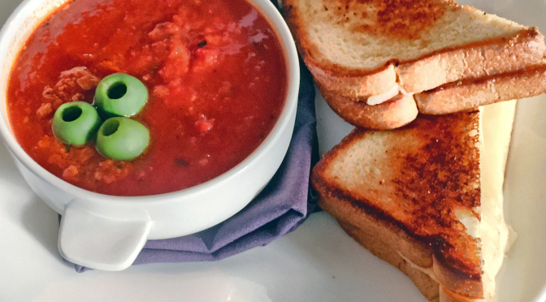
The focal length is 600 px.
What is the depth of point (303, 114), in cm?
30.6
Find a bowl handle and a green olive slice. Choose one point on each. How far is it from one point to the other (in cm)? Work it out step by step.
Bowl handle: at (101, 238), depth ≈ 23.6 cm
Green olive slice: at (120, 95), depth ≈ 25.3 cm
Difference in the image plane ≈ 5.8 cm
Depth difference = 25.3 − 23.6 = 1.7 cm
Total distance = √(difference in the image plane² + depth difference²) = √(5.8² + 1.7²) = 6.0 cm
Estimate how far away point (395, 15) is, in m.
0.323
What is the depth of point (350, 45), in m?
0.322
